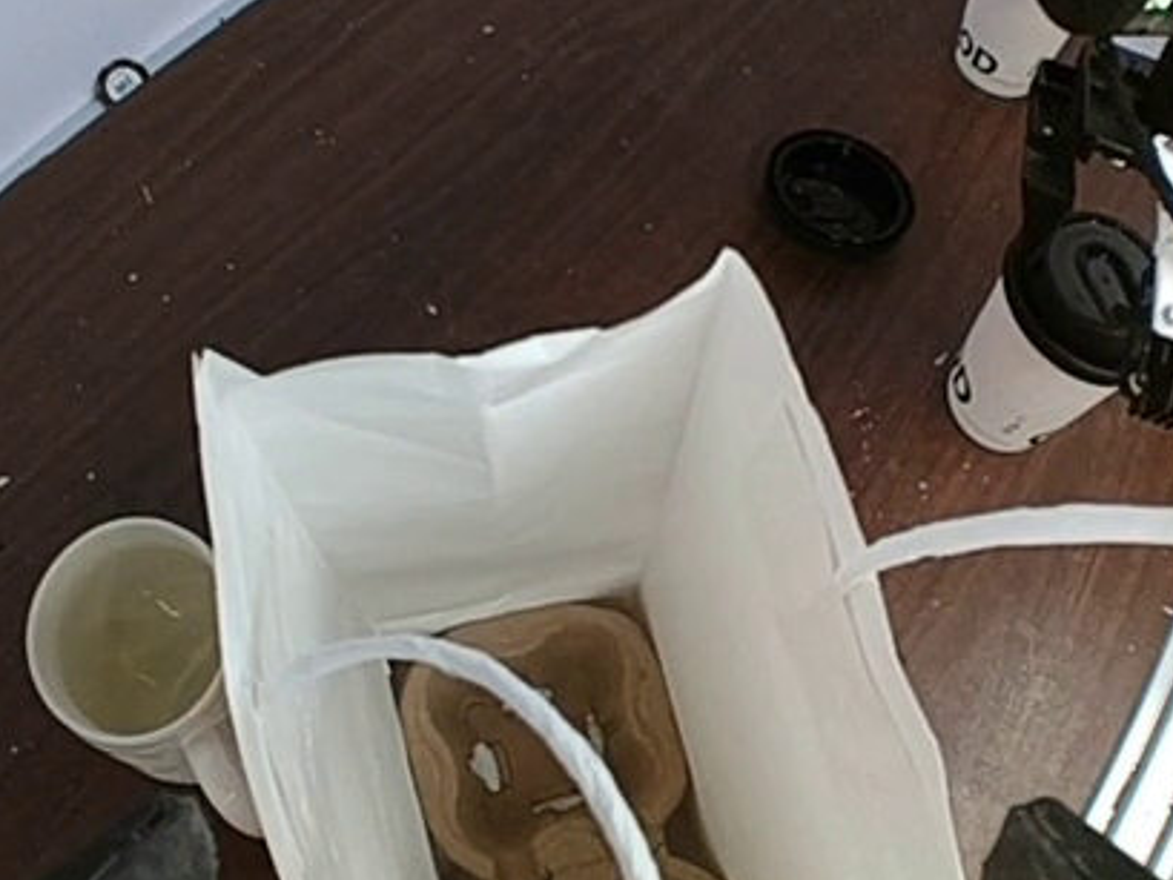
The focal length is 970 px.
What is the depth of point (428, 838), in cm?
36.6
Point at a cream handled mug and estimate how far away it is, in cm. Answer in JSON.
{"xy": [124, 666], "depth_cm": 37.1}
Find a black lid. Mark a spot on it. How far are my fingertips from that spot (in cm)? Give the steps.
Where the fingertips would meet: pixel (603, 866), depth ~ 9.3 cm
Black lid: pixel (838, 193), depth ~ 54.8 cm
Forward = object depth - fingertip depth = 54.8 - 9.3 = 45.5 cm
Right of the fingertips ~ 14.3 cm
Down from the fingertips ~ -15.4 cm
Straight-line distance = sqrt(forward**2 + right**2 + down**2) = sqrt(45.5**2 + 14.3**2 + (-15.4)**2) = 50.1 cm
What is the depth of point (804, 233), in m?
0.520
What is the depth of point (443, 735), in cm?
39.4
